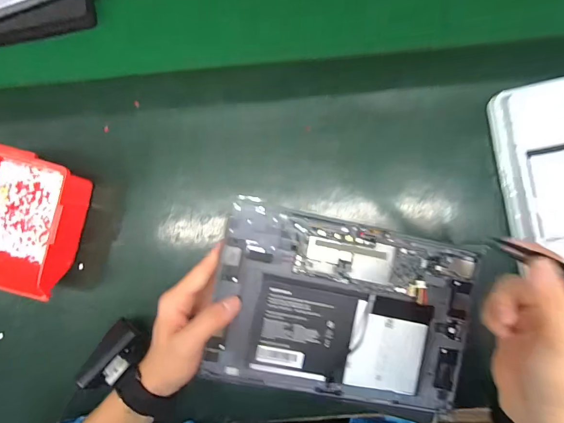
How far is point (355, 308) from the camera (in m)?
0.326
